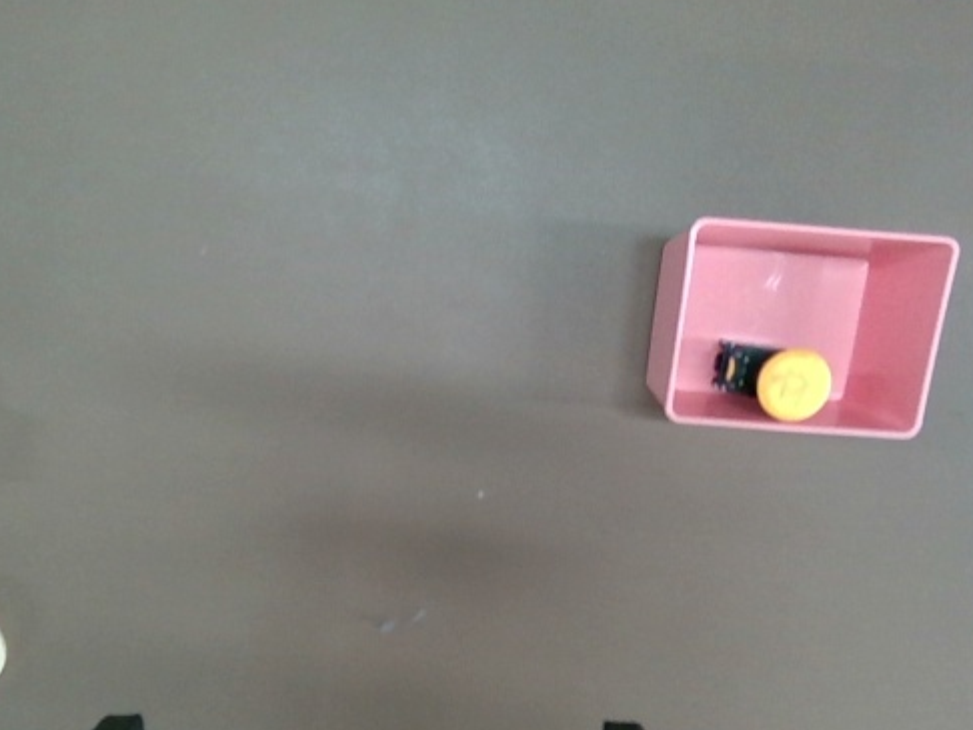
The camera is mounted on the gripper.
Edge to edge, the yellow button at <793, 387> spans 39 mm.
A string stretched from the pink bin at <847, 295> to the yellow button at <793, 387> would measure 112 mm.
In camera coordinates, the pink bin at <847, 295> has a depth of 474 mm.
